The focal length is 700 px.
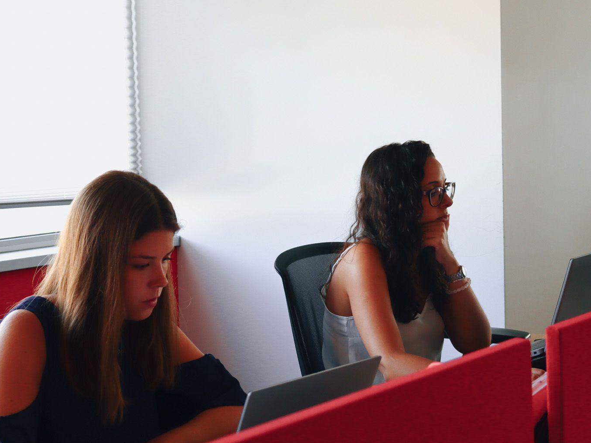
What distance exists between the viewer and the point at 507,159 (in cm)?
241

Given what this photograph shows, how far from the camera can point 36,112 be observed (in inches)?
122

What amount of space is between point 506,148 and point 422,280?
659 millimetres

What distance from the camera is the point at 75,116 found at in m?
3.23

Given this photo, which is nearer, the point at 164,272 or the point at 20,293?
the point at 164,272

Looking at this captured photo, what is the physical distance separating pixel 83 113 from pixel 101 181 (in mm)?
2081

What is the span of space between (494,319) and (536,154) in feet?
2.01

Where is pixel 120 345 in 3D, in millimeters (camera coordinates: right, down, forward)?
(-361, 255, 1438)

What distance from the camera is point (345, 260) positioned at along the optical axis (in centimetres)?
189

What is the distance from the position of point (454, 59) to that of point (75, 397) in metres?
1.75

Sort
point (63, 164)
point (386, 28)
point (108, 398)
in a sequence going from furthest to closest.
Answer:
point (63, 164)
point (386, 28)
point (108, 398)

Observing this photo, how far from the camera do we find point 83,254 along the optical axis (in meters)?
1.28

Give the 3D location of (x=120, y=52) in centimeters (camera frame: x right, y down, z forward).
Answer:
(-84, -81, 336)

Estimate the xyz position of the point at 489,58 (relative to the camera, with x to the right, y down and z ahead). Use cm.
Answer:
(65, -54, 237)

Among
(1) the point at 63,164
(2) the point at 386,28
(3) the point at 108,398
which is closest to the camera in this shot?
(3) the point at 108,398

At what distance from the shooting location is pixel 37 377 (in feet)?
3.99

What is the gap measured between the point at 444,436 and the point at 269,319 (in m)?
2.39

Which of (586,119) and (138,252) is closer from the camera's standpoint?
(138,252)

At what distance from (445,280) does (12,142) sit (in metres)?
2.00

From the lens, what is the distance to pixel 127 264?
1307 millimetres

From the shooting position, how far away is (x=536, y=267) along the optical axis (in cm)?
261

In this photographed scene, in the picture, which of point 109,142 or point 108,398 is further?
point 109,142

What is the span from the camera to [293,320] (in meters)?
1.97
